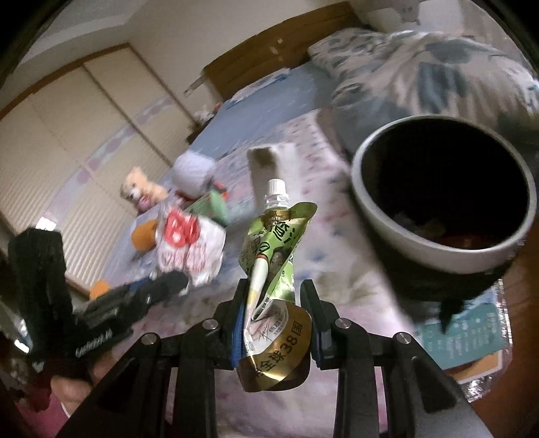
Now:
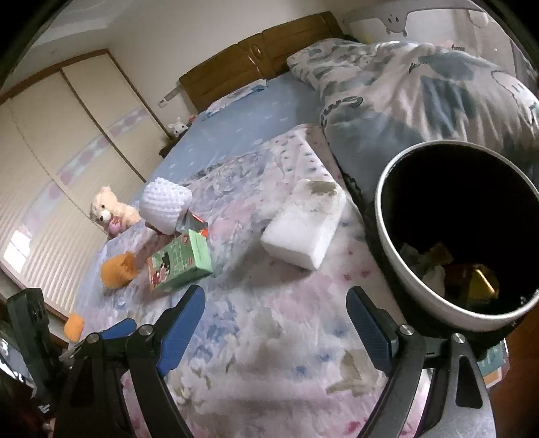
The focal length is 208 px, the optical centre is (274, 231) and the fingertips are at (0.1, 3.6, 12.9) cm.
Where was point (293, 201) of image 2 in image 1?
[296, 168]
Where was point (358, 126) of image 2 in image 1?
[357, 108]
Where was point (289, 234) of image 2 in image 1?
[289, 192]
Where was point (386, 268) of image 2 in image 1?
[360, 212]
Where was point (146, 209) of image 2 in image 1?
[177, 176]
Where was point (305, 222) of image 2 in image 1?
[302, 183]
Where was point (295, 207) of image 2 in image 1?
[297, 172]
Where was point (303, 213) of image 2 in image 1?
[302, 176]
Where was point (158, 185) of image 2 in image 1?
[188, 156]
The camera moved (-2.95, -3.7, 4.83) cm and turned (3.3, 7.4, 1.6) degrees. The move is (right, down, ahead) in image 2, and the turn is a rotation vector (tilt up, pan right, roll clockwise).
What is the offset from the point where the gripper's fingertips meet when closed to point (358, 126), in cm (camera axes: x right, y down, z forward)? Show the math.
In image 1: (357, 108)
Lens distortion: too large to triangulate
Estimated depth ≈ 26.5 cm
Right of the camera ≈ 12.6 cm
Down from the camera ≈ -15.7 cm
From the fingertips = (right, down, depth) - fingertips = (12.6, -15.7, 26.5) - (0.1, 3.6, 12.9) = (12.5, -19.3, 13.6) cm
Between the fingers? no
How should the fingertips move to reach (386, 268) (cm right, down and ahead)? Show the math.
In image 1: (360, 212)
Lens distortion: too large to triangulate
Estimated depth ≈ 13.9 cm
Right of the camera ≈ 8.4 cm
Down from the camera ≈ 2.8 cm
From the fingertips = (right, down, depth) - fingertips = (8.4, 2.8, 13.9) - (0.1, 3.6, 12.9) = (8.3, -0.8, 1.0) cm
Between the fingers? no
